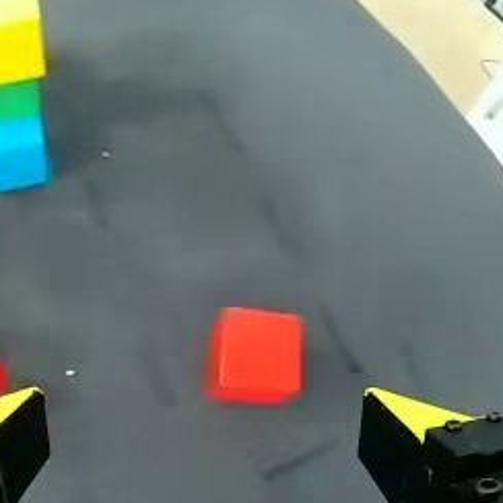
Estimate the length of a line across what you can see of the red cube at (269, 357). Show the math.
Actual span ~ 3.3 cm
Opposite edges: (211, 352), (301, 361)
Span in the image = sqrt((301 - 211)**2 + (361 - 352)**2) = 90 px
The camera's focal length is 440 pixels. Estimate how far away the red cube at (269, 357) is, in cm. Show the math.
Distance from the camera = focal length * actual span / span in the image = 440 * 3.3 / 90 = 16.1 cm
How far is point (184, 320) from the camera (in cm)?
18.6
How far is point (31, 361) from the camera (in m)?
0.164
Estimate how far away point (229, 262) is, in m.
0.205
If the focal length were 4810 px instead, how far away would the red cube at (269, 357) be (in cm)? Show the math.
Distance from the camera = focal length * actual span / span in the image = 4810 * 3.3 / 90 = 176.4 cm
